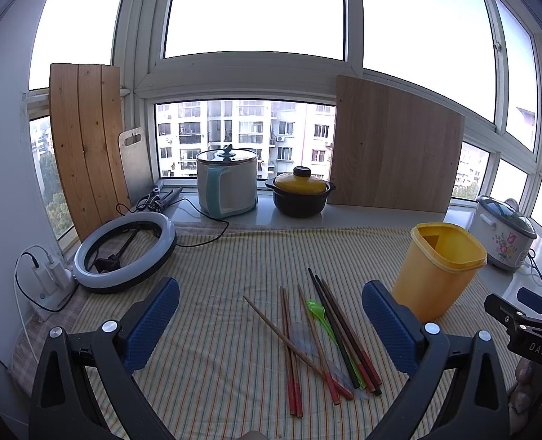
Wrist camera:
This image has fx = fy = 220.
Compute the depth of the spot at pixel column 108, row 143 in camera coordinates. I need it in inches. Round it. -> about 18 inches
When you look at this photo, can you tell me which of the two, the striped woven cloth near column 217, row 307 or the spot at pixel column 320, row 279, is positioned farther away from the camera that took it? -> the spot at pixel column 320, row 279
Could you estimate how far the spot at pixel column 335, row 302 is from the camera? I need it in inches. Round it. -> about 13 inches
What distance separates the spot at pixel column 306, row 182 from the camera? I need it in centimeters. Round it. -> about 58 centimeters
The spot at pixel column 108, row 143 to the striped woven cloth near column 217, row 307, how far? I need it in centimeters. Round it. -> about 51 centimeters
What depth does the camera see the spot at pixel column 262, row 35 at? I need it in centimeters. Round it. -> about 51 centimeters
